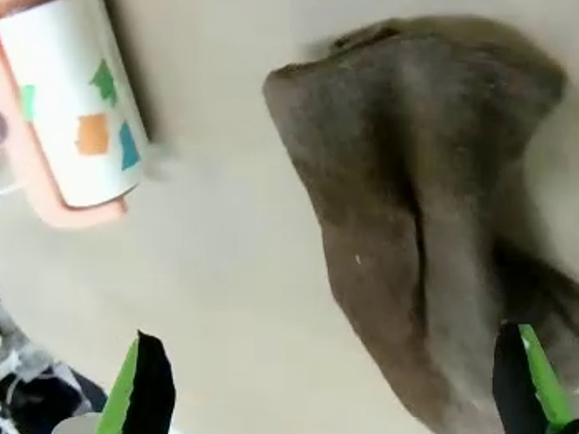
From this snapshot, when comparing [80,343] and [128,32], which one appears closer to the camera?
[128,32]

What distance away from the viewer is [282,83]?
20.1 cm

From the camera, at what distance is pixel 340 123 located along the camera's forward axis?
0.195 metres

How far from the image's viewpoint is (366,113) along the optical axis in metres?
0.190

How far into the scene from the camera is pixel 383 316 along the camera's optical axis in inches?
8.91

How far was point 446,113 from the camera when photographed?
0.176 meters

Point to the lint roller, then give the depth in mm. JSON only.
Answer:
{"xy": [74, 120], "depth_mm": 275}

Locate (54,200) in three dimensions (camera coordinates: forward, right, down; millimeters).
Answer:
(304, -124, -7)

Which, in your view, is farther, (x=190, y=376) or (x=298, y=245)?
(x=190, y=376)

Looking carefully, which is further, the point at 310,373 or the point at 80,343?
the point at 80,343

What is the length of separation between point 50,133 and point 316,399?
22.5cm

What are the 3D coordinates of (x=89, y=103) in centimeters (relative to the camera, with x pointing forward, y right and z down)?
(27.6, -9.6, -5.3)

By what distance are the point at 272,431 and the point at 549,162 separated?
12.61 inches

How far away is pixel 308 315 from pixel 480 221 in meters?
0.157

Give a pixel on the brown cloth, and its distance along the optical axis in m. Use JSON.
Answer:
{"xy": [441, 202], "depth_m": 0.187}

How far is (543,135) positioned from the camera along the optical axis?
190 millimetres

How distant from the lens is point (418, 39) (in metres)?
0.173

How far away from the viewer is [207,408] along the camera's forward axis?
0.489 m

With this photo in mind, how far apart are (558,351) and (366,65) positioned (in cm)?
12.7
